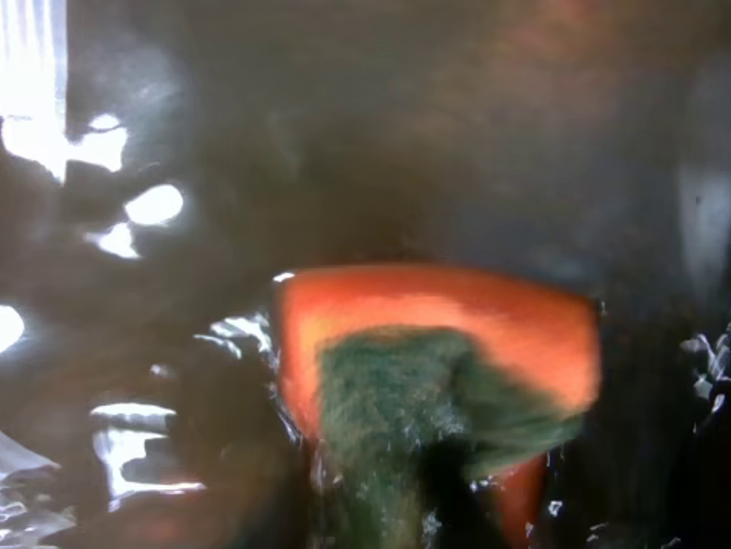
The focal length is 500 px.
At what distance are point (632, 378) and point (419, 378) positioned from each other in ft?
0.164

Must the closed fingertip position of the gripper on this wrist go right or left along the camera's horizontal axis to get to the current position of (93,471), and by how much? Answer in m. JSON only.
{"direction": "left", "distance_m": 0.054}

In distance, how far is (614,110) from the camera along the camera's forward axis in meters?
0.094

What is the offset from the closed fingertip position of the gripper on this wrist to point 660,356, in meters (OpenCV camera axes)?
(0.057, -0.018, 0.001)

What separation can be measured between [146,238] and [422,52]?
59 mm

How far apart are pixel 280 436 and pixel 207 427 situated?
0.52 inches

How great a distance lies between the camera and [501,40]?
91mm

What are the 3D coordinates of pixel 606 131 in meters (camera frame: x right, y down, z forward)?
(0.047, -0.028, 0.094)

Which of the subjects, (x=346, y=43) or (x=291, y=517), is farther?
(x=346, y=43)

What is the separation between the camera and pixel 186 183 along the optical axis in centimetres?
8.7

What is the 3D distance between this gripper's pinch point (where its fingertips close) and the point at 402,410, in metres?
0.024

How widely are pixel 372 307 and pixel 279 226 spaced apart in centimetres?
2.4

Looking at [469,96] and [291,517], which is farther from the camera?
[469,96]

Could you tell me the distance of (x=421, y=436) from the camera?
7.5 cm

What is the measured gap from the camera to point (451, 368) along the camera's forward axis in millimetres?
77

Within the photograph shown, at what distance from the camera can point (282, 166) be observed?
88 mm

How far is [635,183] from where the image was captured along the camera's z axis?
0.311ft

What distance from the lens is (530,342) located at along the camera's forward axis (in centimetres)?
7.7

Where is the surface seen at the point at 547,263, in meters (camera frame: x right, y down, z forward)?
(0.035, -0.002, 0.093)

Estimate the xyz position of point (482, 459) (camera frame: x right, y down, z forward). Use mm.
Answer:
(18, 29, 77)

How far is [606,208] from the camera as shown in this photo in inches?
3.71

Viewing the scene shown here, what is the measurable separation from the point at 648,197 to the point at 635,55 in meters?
0.027

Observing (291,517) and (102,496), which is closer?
(291,517)
